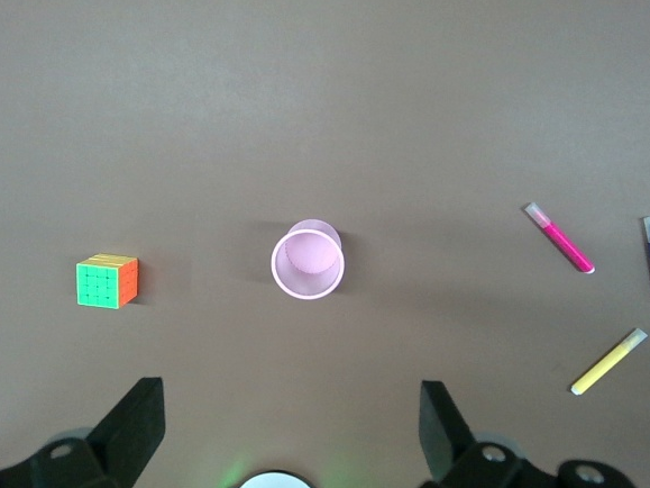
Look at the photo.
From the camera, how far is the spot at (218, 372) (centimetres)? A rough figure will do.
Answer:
Estimated at 68 centimetres.
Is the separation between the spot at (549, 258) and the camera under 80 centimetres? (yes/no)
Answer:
Yes.
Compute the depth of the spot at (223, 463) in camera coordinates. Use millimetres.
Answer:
Close to 709 millimetres.
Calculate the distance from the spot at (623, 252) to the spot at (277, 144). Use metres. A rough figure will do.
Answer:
Roughly 0.51 metres in a straight line.
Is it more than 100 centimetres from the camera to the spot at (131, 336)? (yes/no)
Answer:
No.
